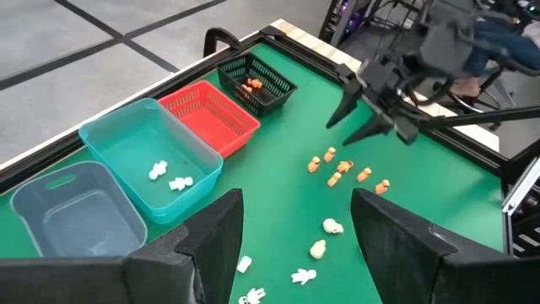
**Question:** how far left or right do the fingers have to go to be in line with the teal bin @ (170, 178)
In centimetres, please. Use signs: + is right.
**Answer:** -17.8

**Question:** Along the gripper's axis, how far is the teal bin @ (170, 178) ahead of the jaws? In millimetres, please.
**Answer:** 307

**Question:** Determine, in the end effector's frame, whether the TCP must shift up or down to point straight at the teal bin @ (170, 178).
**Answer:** down

